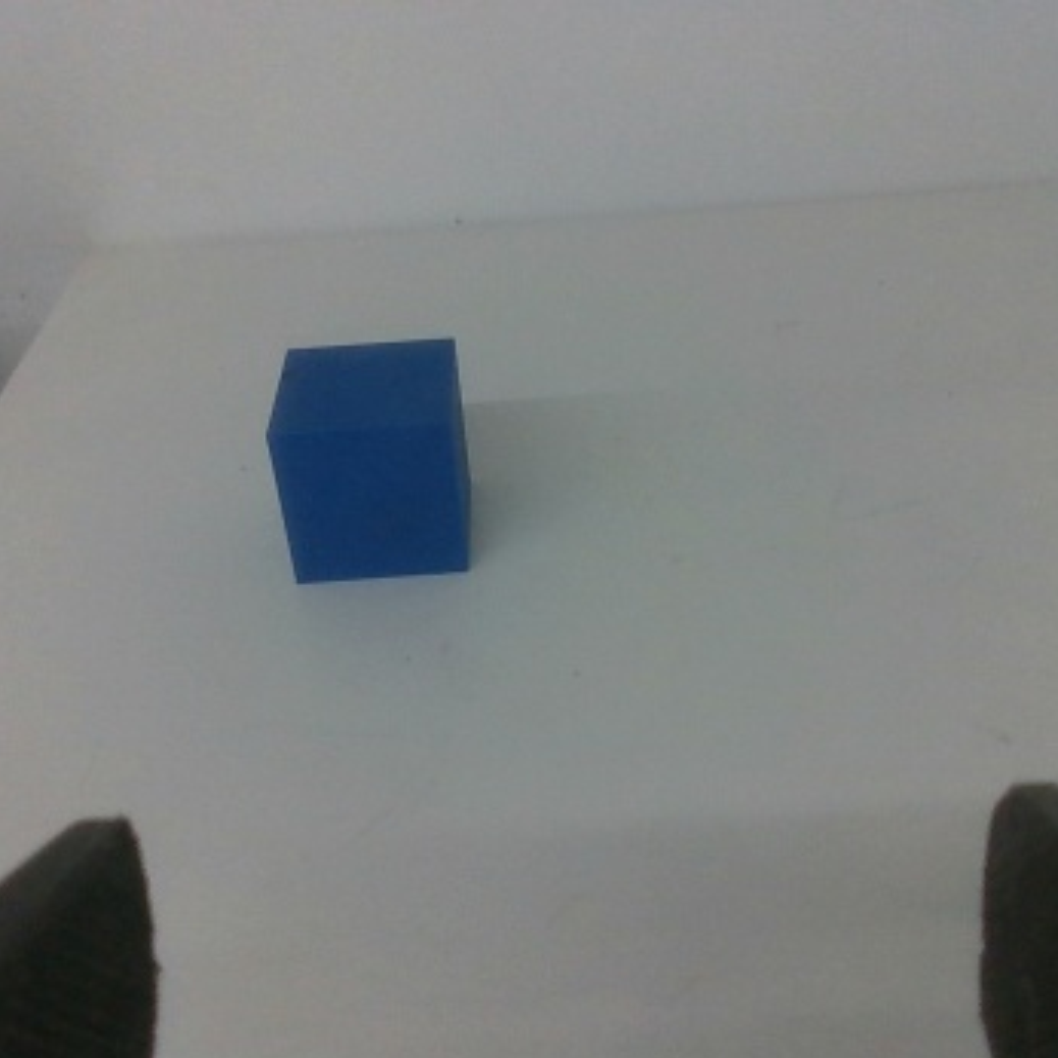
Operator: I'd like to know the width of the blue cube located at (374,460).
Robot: about 0.05 metres
